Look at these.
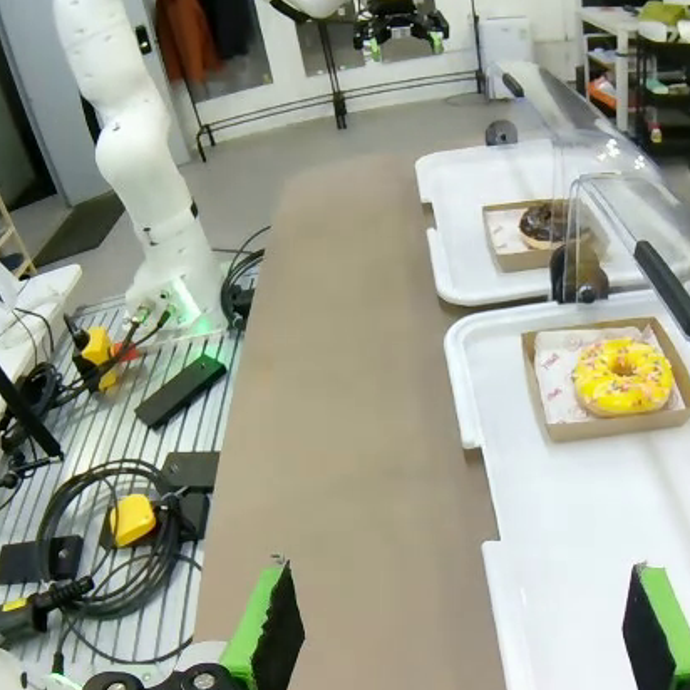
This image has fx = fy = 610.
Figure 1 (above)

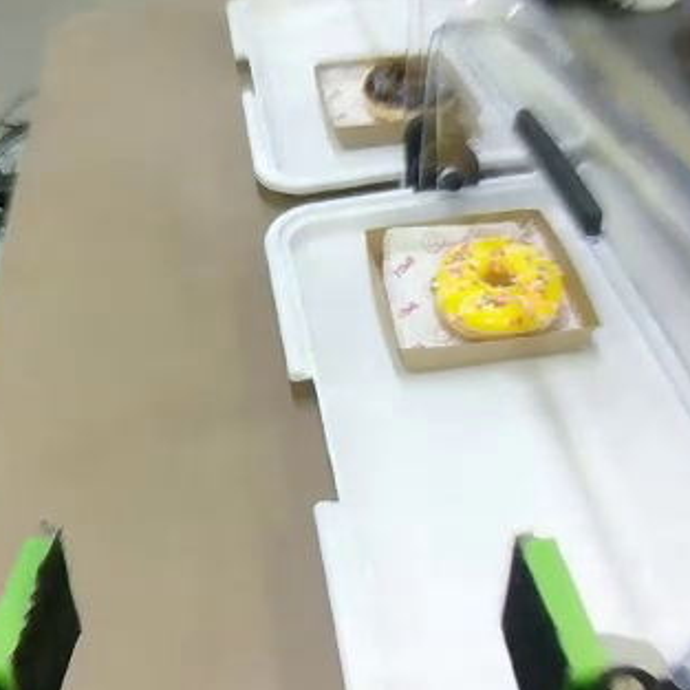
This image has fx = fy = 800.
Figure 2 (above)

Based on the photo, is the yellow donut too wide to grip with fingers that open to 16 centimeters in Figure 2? no
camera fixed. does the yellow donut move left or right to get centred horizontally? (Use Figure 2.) left
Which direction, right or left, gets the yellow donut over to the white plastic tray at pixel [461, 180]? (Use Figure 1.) left
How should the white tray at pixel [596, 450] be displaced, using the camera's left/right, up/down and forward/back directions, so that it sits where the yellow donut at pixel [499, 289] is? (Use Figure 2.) 4.5 centimeters left, 10.3 centimeters up, 6.7 centimeters forward
